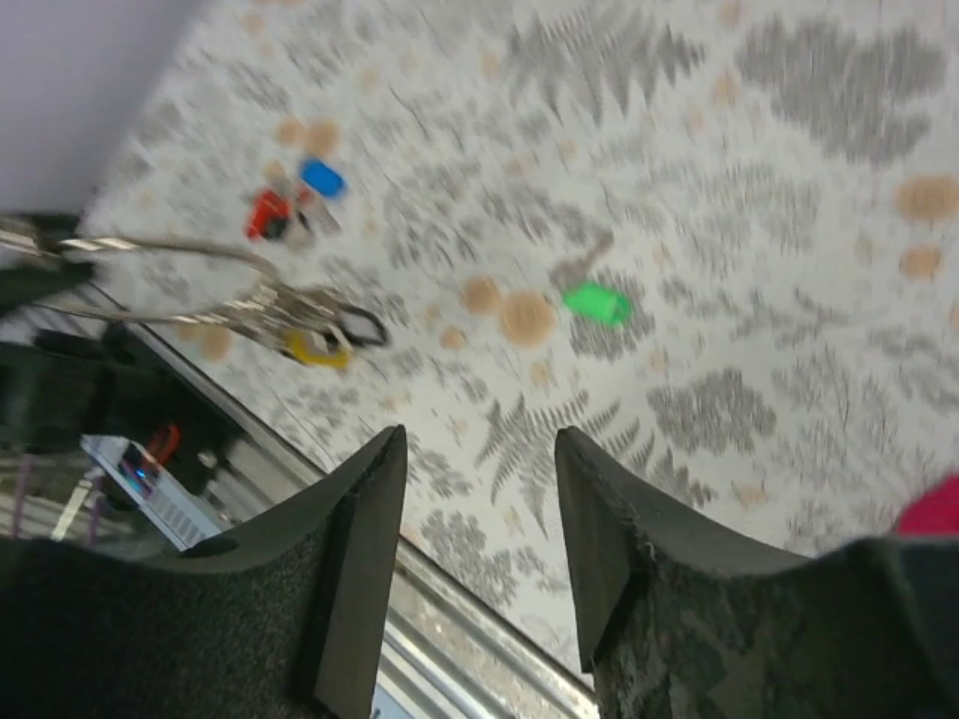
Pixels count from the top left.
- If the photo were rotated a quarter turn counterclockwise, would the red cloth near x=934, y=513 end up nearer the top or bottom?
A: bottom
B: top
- B
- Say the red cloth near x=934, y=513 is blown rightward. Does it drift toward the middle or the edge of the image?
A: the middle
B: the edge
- B
